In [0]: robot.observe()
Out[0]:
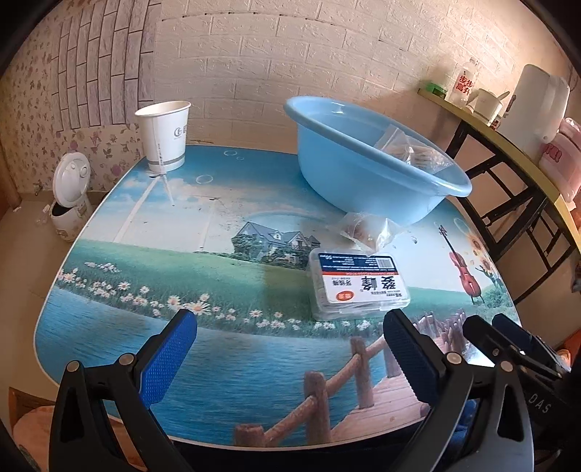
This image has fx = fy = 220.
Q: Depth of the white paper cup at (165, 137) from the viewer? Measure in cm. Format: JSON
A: {"result_cm": 21.2}
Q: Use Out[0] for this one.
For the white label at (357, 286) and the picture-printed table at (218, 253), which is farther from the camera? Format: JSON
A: {"result": "picture-printed table"}
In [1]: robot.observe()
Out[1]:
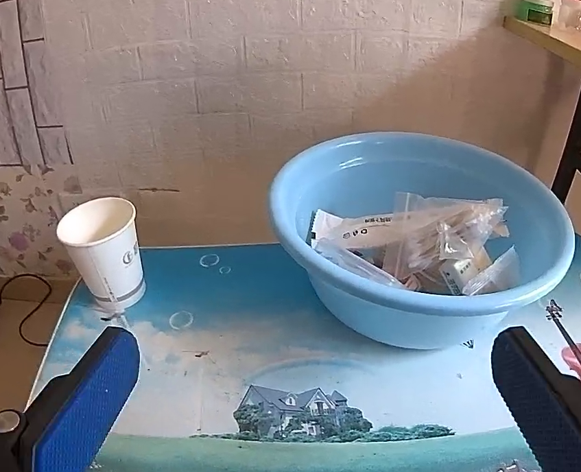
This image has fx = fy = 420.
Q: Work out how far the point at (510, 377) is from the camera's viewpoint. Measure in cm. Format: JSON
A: {"result_cm": 9.3}
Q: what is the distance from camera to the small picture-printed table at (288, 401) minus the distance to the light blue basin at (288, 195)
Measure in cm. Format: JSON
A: {"result_cm": -5.8}
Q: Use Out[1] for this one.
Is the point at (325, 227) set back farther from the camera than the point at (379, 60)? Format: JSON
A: {"result": false}
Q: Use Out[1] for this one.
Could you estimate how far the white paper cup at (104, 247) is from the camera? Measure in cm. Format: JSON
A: {"result_cm": 31.9}
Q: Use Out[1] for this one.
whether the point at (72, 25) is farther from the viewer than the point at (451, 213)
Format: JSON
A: {"result": true}
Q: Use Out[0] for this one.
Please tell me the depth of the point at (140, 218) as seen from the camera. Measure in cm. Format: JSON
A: {"result_cm": 19.0}
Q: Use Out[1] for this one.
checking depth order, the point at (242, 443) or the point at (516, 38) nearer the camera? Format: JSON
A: {"result": "point at (242, 443)"}
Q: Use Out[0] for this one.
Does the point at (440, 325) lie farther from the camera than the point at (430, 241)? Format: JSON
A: {"result": false}
